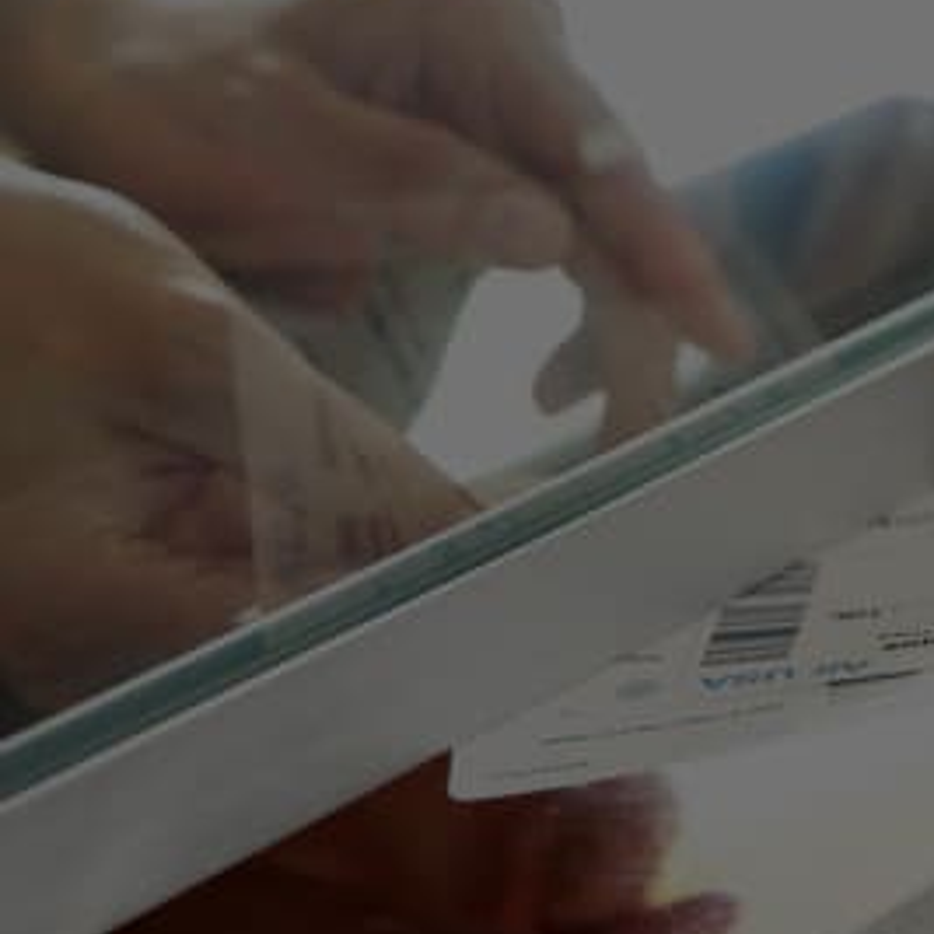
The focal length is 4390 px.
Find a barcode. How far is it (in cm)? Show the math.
Position in the image: (760, 620)
Opposite edges: (704, 669), (813, 575)
Span in the image = √((813 - 704)² + (669 - 575)²) = 144 px
Real span ≈ 2.3 cm
Depth = focal length × real span / span in the image = 4390 × 2.3 / 144 = 70.1 cm
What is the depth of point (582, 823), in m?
0.663
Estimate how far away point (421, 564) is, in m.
0.661
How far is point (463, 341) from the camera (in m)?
0.685
